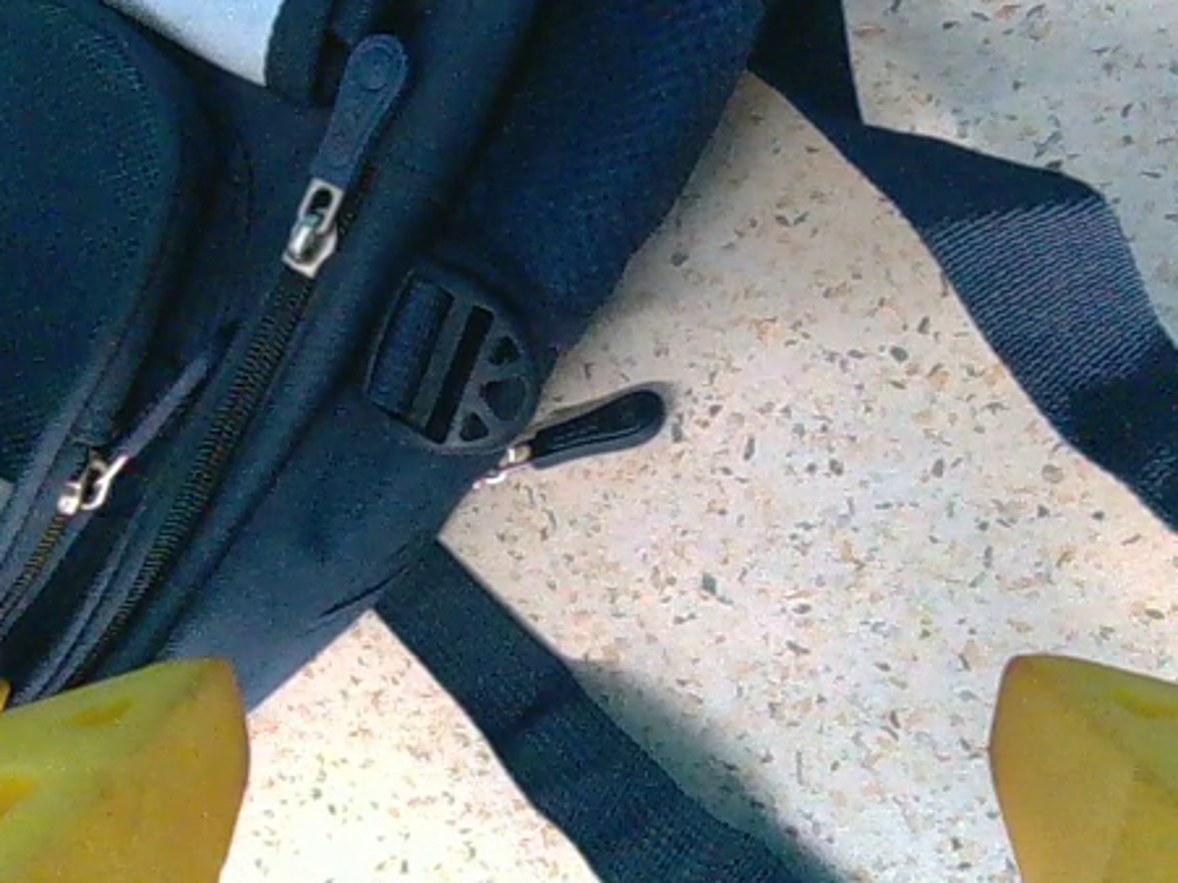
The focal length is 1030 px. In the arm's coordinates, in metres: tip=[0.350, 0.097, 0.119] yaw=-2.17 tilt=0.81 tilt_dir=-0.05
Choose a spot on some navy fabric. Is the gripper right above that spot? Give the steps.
Navy fabric: pixel (1030, 249)
Where the gripper would land: (901, 626)
Offset right in the image ~ 0.032 m
Offset up in the image ~ 0.057 m
Image right, in the arm's axes = (cos(yaw), sin(yaw)) = (cos(-2.17), sin(-2.17)) = (-0.564, -0.826)
Image up, in the arm's axes = (-sin(yaw), cos(yaw)) = (0.826, -0.564)
Move = offset right * image right + offset up * image up = 0.032 * (-0.564, -0.826) + 0.057 * (0.826, -0.564) = (0.029, -0.059) m
Target = tip + move = (0.350, 0.097) + (0.029, -0.059) = (0.379, 0.038) m
Length of the move = sqrt(0.029**2 + (-0.059)**2) = 0.066 m
Lined up (within 0.02 m)? 0.066 >= 0.02, so no
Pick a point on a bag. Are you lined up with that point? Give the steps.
Bag: pixel (252, 61)
Where the gripper would land: (901, 626)
Offset right in the image ~ -0.108 m
Offset up in the image ~ 0.112 m
Image right, in the arm's axes = (cos(yaw), sin(yaw)) = (cos(-2.17), sin(-2.17)) = (-0.564, -0.826)
Image up, in the arm's axes = (-sin(yaw), cos(yaw)) = (0.826, -0.564)
Move = offset right * image right + offset up * image up = -0.108 * (-0.564, -0.826) + 0.112 * (0.826, -0.564) = (0.153, 0.026) m
Target = tip + move = (0.350, 0.097) + (0.153, 0.026) = (0.503, 0.123) m
Length of the move = sqrt(0.153**2 + 0.026**2) = 0.155 m
Lined up (within 0.02 m)? 0.155 >= 0.02, so no
